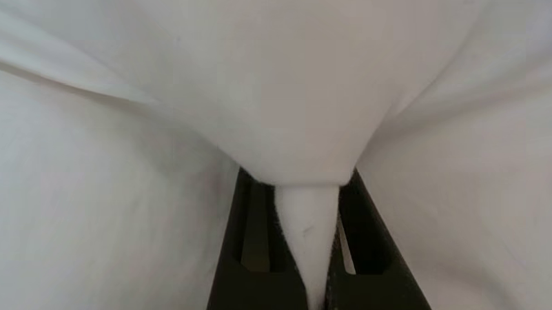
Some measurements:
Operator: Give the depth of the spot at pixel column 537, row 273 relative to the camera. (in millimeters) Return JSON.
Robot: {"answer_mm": 131}
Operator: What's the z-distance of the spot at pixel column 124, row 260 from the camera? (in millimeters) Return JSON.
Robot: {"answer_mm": 138}
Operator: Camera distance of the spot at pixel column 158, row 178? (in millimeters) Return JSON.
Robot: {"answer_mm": 140}
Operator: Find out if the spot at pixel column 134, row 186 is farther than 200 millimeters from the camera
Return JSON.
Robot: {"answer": false}
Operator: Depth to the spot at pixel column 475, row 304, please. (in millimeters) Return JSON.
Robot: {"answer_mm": 132}
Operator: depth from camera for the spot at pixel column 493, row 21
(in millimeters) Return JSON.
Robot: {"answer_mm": 128}
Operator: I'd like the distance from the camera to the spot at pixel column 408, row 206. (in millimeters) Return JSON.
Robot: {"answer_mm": 135}
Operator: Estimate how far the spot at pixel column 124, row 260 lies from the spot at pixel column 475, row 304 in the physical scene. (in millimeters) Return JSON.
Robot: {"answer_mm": 108}
